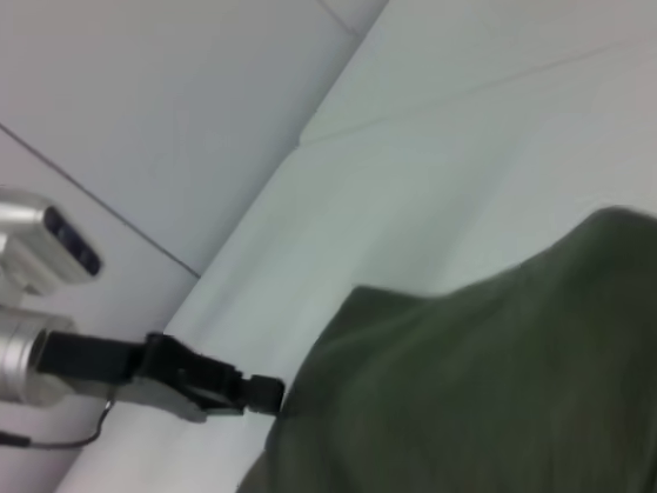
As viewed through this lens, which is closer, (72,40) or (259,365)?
(259,365)

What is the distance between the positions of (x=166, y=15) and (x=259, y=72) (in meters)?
0.133

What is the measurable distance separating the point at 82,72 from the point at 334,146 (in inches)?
11.79

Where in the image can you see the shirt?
[502,395]

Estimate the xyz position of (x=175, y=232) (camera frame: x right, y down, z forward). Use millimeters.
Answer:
(-187, -17, 870)

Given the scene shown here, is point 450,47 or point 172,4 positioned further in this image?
point 172,4

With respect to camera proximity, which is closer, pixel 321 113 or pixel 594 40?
pixel 594 40

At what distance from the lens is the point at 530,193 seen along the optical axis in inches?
17.95

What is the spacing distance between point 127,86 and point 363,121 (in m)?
0.287

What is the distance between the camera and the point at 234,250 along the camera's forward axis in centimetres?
83.2

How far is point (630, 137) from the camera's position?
16.47 inches

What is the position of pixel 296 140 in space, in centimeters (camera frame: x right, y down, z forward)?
(-4.3, -14.2, 95.3)

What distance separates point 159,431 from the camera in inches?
26.04

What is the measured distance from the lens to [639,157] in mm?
400

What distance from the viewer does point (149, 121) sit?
33.55 inches

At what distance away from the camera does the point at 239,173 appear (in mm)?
911

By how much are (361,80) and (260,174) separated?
0.177m

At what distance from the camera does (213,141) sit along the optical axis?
893 millimetres
